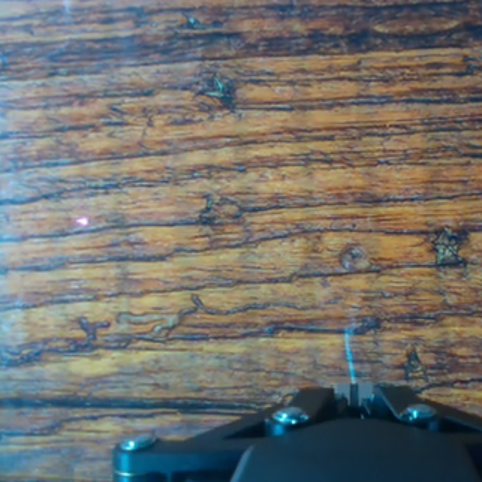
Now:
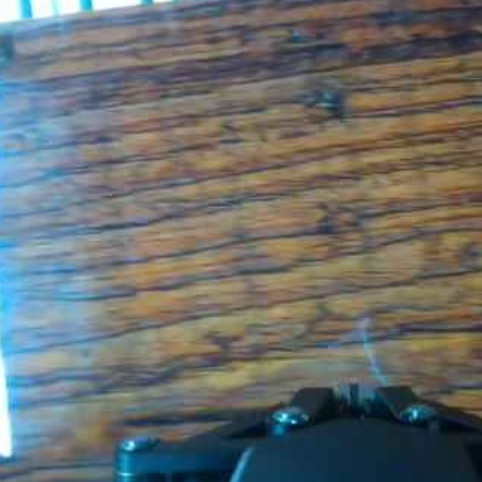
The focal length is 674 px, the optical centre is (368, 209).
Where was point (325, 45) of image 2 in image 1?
[220, 33]
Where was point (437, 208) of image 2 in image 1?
[322, 207]
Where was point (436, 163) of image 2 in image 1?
[324, 161]
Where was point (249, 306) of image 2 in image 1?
[120, 293]
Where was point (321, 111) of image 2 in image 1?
[211, 100]
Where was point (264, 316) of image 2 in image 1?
[134, 305]
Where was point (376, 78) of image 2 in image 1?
[269, 70]
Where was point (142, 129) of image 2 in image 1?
[28, 106]
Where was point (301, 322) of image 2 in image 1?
[172, 313]
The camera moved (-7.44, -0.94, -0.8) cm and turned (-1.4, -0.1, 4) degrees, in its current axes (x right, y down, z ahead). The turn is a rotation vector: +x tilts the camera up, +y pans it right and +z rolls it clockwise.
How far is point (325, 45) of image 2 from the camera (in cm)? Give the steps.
Same point in image 1: (220, 33)
Lens distortion: small
Corrected for the turn = (220, 33) rotated by (1.4, 0.1, -4) degrees = (208, 26)
Parallax in x = 208 - 325 = -117 px
Pixels from centre = 208 - 368 = -160 px
Depth = (focal length * move right - pixels from centre * move ahead) / parallax = (674 * (-7.44) - (-160) * (-0.8)) / (-117) = (-5014.56 - 128) / (-117) = -5142.56 / (-117) = 44.0 cm
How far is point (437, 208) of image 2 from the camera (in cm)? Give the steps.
Same point in image 1: (322, 207)
Lens distortion: small
Corrected for the turn = (322, 207) rotated by (1.4, 0.1, -4) degrees = (323, 194)
Parallax in x = 323 - 437 = -114 px
Pixels from centre = 323 - 368 = -45 px
Depth = (focal length * move right - pixels from centre * move ahead) / parallax = (674 * (-7.44) - (-45) * (-0.8)) / (-114) = (-5014.56 - 36) / (-114) = -5050.56 / (-114) = 44.3 cm
